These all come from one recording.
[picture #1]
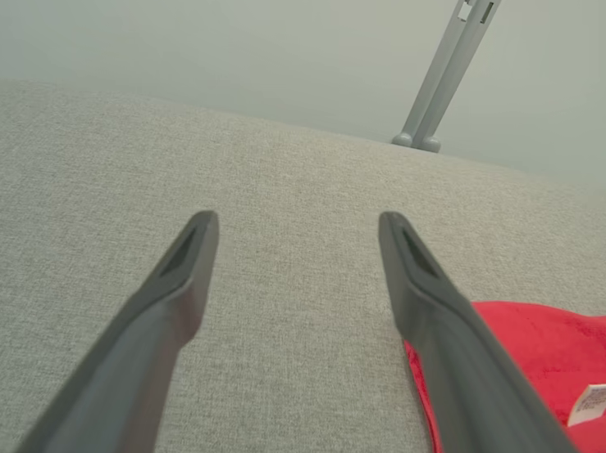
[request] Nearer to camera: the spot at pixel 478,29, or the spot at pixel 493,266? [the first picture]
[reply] The spot at pixel 493,266.
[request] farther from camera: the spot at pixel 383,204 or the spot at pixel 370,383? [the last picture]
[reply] The spot at pixel 383,204.
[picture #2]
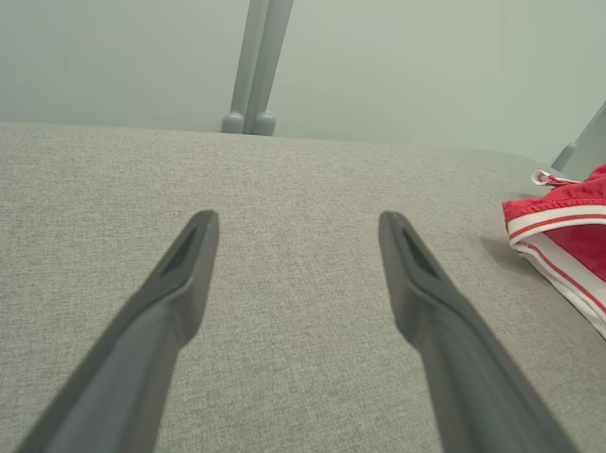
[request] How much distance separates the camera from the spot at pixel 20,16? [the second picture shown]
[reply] 46.8 centimetres.
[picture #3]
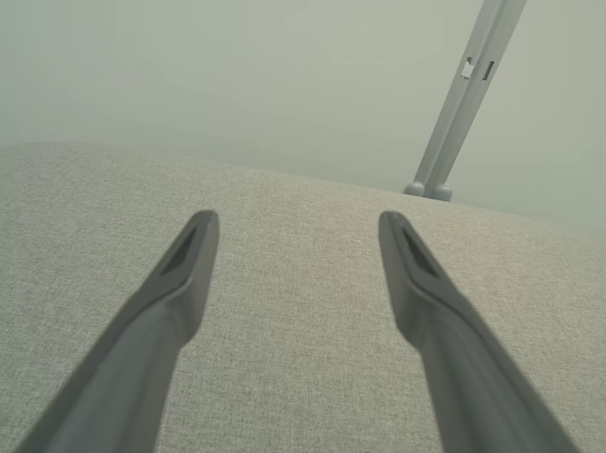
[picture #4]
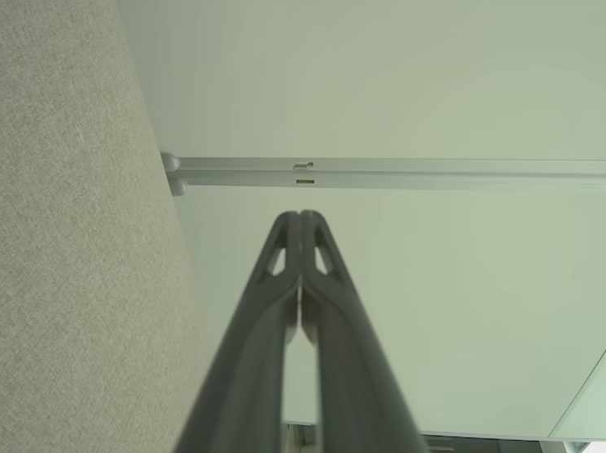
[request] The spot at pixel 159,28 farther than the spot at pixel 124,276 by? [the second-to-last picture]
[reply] 32.2 centimetres.
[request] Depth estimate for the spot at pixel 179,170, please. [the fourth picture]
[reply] 73.0 centimetres.
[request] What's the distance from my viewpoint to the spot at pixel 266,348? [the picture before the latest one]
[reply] 26.7 centimetres.
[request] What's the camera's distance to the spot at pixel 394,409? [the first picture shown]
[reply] 22.0 centimetres.
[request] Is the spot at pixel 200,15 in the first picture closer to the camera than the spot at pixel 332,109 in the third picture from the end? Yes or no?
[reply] Yes.
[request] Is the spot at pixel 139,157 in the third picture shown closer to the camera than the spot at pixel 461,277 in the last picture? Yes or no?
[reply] Yes.
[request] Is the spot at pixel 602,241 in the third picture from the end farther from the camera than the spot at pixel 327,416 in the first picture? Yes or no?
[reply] Yes.
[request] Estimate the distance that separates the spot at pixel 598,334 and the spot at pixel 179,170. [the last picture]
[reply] 101.6 centimetres.
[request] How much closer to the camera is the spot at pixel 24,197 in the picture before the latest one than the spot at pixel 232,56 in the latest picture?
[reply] 25.2 centimetres.
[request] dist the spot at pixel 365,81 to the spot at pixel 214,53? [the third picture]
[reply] 26.1 centimetres.
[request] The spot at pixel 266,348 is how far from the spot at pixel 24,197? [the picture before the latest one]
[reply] 25.8 centimetres.
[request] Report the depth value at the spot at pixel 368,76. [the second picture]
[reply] 74.8 centimetres.
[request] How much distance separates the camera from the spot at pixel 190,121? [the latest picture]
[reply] 67.1 centimetres.
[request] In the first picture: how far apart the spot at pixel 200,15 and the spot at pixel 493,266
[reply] 54.2 centimetres.
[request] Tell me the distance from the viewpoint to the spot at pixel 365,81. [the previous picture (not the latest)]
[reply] 68.9 centimetres.
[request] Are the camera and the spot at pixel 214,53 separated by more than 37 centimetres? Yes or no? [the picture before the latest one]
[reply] Yes.
